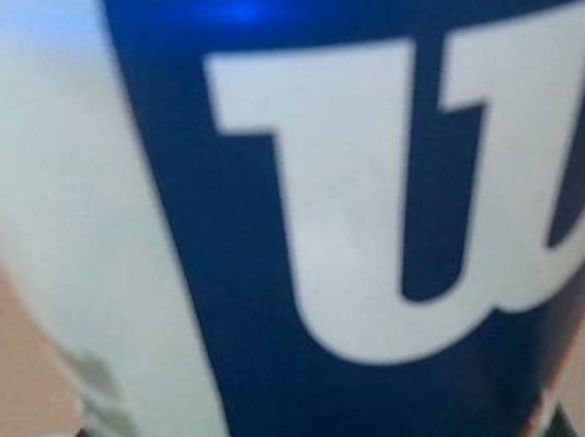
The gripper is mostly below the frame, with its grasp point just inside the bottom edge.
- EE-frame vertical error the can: up 3 inches
